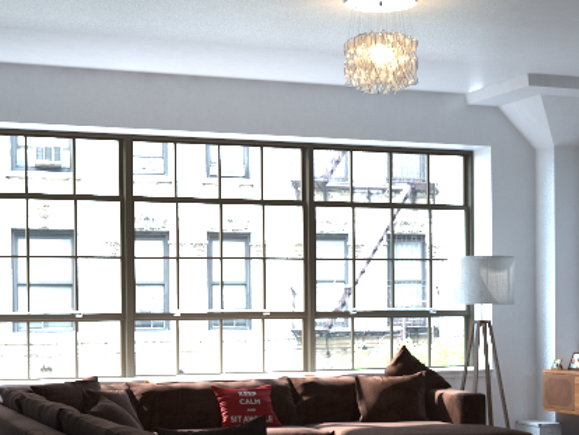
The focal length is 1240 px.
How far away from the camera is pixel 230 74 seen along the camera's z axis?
9826 millimetres

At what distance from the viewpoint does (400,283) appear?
35.4 feet

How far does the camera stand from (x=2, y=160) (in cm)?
966

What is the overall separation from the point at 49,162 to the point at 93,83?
73 centimetres

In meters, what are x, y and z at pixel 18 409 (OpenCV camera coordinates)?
(-1.65, 1.17, 7.55)

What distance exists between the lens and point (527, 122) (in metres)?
10.7

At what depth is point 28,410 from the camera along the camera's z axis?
728 cm

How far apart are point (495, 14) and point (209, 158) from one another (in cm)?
319

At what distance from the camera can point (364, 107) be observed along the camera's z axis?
10395 millimetres

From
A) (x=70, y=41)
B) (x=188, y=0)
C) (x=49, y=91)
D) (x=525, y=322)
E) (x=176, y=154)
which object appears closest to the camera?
(x=188, y=0)

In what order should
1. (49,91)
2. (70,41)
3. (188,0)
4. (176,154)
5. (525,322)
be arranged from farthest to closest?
(525,322), (176,154), (49,91), (70,41), (188,0)

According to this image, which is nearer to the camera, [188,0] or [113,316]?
[188,0]

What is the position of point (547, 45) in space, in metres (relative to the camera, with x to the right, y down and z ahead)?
(1.81, -1.20, 8.78)

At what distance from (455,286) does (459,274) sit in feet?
0.34

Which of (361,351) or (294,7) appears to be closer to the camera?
(294,7)

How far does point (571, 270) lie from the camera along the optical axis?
10.7 metres

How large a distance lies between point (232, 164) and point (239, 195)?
0.85 feet

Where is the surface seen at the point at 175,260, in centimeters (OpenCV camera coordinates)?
(-92, 35, 1006)

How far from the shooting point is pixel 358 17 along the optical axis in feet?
26.0

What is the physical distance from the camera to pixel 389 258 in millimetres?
10771

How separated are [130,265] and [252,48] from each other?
2124mm

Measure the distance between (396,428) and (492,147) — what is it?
347cm
